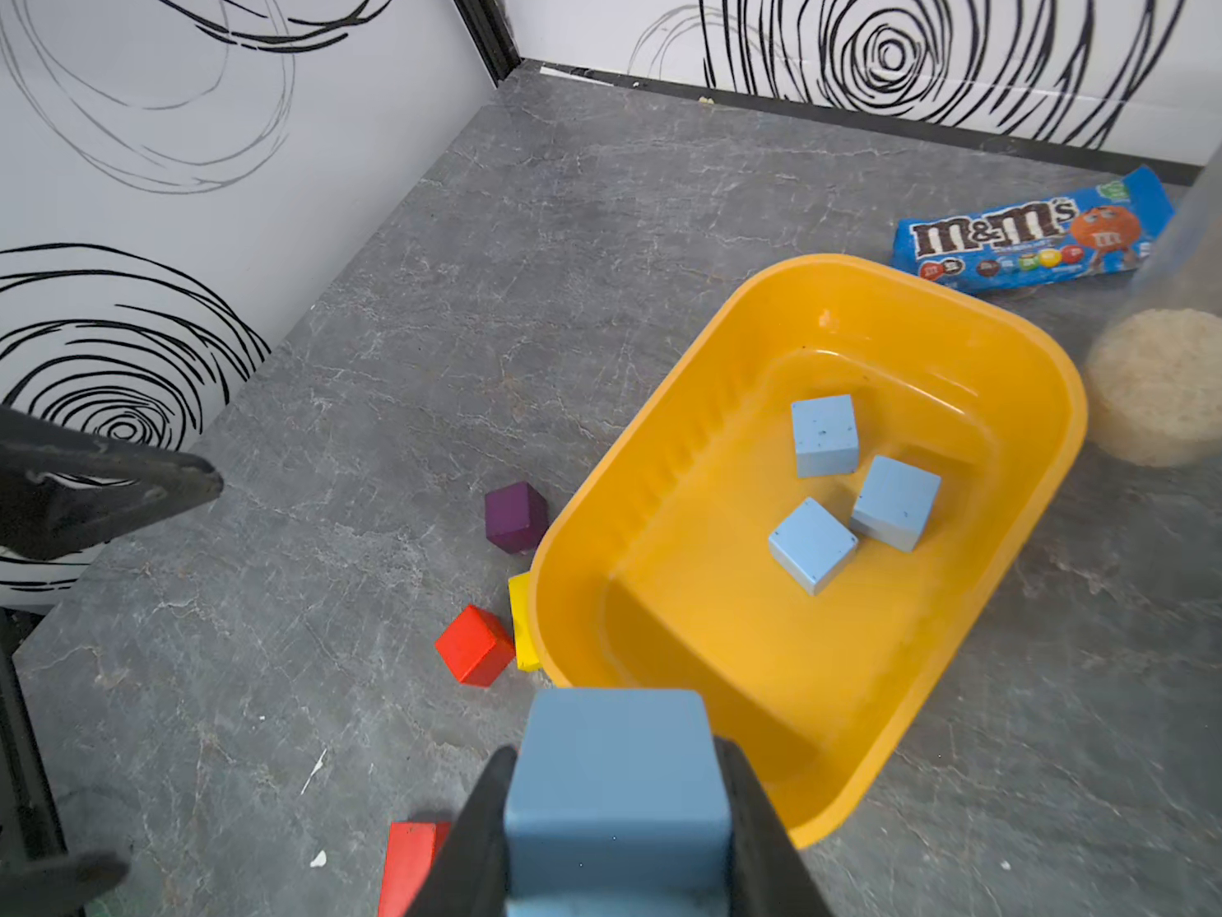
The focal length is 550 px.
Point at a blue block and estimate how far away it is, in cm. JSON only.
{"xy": [812, 542], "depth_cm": 26.2}
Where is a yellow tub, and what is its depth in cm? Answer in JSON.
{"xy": [664, 600], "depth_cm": 30.5}
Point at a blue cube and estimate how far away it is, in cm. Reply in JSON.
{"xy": [894, 501], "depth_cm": 25.8}
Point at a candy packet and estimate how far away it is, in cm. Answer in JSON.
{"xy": [1081, 234], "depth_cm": 30.1}
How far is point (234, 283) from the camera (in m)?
0.546
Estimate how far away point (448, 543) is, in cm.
37.2
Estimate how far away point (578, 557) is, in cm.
29.2
